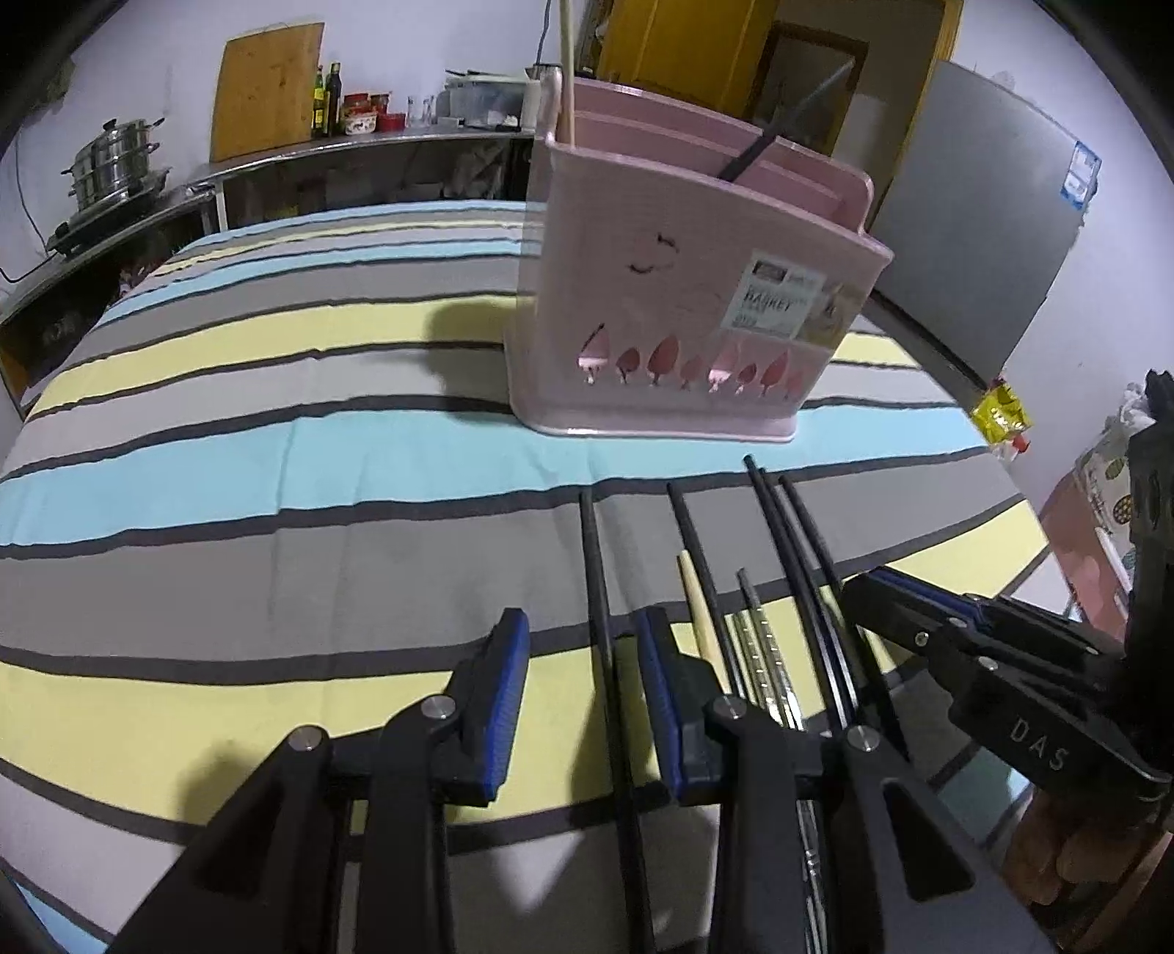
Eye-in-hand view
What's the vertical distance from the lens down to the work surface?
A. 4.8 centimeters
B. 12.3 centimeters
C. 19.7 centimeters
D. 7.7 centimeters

B.

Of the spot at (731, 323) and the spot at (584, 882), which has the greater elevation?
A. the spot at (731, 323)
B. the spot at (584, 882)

A.

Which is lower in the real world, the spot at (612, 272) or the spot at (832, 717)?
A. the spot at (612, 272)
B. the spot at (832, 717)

B.

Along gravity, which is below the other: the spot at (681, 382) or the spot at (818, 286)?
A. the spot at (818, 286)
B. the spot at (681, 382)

B.

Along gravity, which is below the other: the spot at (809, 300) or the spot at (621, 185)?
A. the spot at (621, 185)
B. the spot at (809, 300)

B.

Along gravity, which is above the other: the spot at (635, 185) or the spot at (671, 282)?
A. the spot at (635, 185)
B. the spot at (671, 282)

A.

